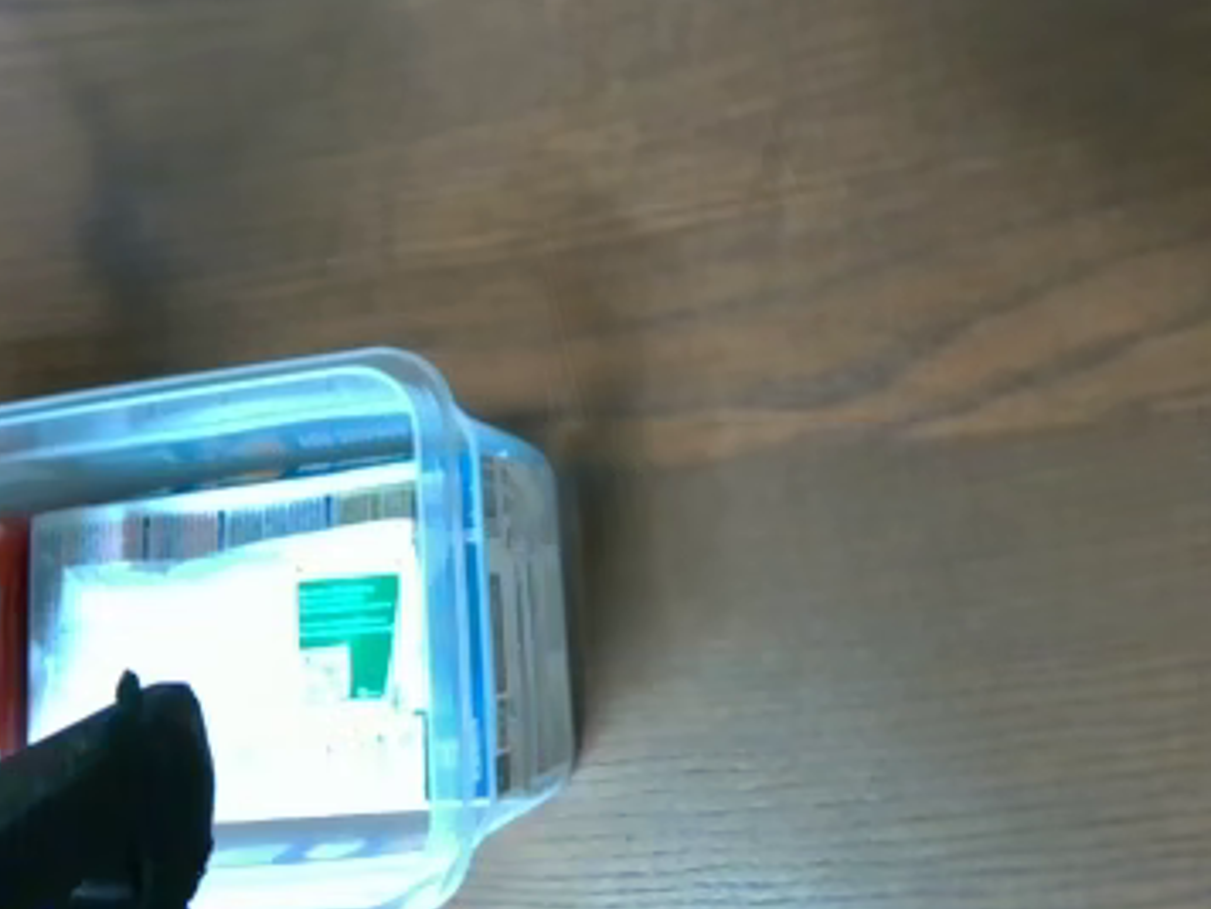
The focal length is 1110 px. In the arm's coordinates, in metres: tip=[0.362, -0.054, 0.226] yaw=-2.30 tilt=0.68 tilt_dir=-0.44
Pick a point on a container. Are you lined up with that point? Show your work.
Container: at (335, 873)
Going straight down, the gripper lands at: (940, 669)
Error right in the image ≈ -0.153 m
Error up in the image ≈ -0.052 m
Image right, in the arm's axes = (cos(yaw), sin(yaw)) = (cos(-2.30), sin(-2.30)) = (-0.666, -0.746)
Image up, in the arm's axes = (-sin(yaw), cos(yaw)) = (0.746, -0.666)
Move = error right · image right + error up · image up = -0.153 · (-0.666, -0.746) + (-0.052) · (0.746, -0.666) = (0.063, 0.149) m
Goal = tip + move = (0.362, -0.054) + (0.063, 0.149) = (0.425, 0.095) m
Distance to move = √(0.063² + 0.149²) = 0.162 m
Lined up (within 0.02 m)? 0.162 ≥ 0.02, so no
